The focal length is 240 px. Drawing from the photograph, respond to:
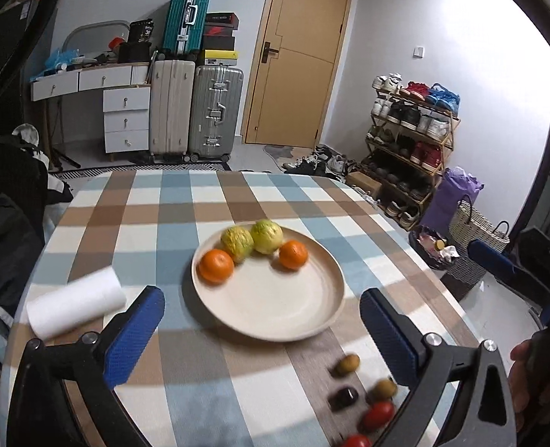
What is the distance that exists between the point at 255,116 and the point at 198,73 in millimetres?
1211

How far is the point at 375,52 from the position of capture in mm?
2172

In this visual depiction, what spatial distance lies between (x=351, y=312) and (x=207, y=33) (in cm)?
259.1

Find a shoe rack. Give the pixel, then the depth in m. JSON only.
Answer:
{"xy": [409, 148], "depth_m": 1.682}

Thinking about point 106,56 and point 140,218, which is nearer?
point 140,218

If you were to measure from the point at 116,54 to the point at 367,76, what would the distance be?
284.5 cm

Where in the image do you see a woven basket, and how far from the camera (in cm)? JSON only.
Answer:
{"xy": [463, 233], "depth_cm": 97.5}

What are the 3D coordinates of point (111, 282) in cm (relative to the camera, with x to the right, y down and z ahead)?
(-19.4, 7.2, 22.6)

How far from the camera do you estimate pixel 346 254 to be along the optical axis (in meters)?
0.450

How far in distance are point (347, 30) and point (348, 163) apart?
6.930 ft

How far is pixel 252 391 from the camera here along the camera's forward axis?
20.8cm

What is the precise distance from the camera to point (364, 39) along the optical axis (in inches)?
89.41

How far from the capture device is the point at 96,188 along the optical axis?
1.467 feet

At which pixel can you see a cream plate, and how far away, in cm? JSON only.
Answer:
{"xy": [268, 304], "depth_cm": 31.4}

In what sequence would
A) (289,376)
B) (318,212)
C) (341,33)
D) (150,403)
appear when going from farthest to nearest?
(341,33) > (318,212) > (289,376) > (150,403)

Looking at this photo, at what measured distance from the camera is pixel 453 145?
55.83 inches

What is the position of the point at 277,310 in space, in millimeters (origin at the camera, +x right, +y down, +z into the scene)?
(5, 120, 309)

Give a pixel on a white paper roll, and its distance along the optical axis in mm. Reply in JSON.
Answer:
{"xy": [75, 303], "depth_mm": 188}

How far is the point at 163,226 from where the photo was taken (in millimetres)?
401

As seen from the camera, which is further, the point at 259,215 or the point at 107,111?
the point at 107,111

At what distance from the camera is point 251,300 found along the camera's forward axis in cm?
31.2
